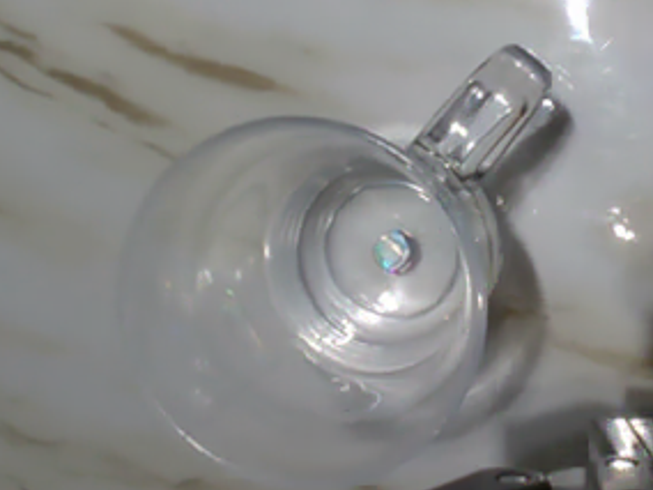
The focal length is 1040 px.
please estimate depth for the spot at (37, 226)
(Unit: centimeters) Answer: The spot at (37, 226) sits about 41.5 centimeters away.
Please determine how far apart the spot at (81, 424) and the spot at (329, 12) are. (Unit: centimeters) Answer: 18.5 centimeters
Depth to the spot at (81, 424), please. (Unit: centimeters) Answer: The camera is 41.9 centimeters from the spot at (81, 424).
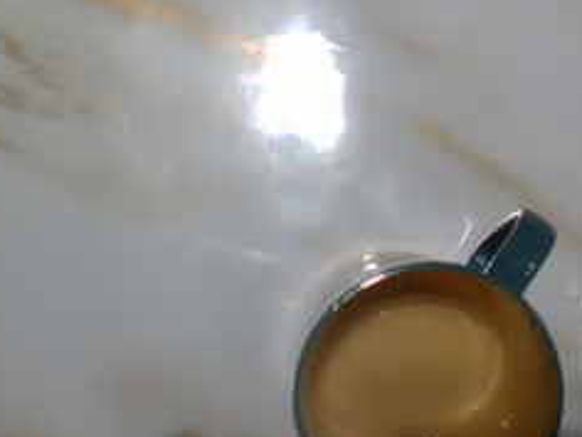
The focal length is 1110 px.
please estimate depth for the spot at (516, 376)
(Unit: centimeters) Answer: The spot at (516, 376) sits about 34.9 centimeters away.
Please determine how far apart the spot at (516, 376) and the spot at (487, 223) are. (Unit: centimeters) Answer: 10.5 centimeters
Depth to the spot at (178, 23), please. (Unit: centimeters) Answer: The camera is 44.8 centimeters from the spot at (178, 23).
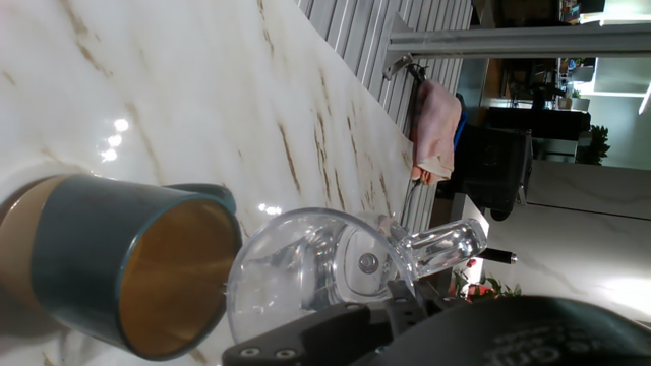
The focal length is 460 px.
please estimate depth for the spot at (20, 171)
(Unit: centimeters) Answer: The spot at (20, 171) sits about 25.2 centimeters away.
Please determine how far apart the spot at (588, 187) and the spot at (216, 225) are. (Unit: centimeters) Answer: 326.7 centimeters
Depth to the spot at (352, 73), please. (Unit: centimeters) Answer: The camera is 59.8 centimeters from the spot at (352, 73).
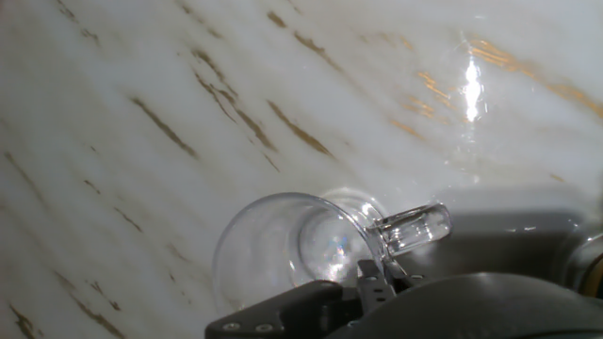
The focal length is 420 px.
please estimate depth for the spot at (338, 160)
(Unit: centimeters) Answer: The spot at (338, 160) sits about 33.8 centimeters away.
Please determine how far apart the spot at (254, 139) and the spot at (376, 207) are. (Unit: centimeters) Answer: 11.7 centimeters
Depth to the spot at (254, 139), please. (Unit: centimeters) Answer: The camera is 36.2 centimeters from the spot at (254, 139).
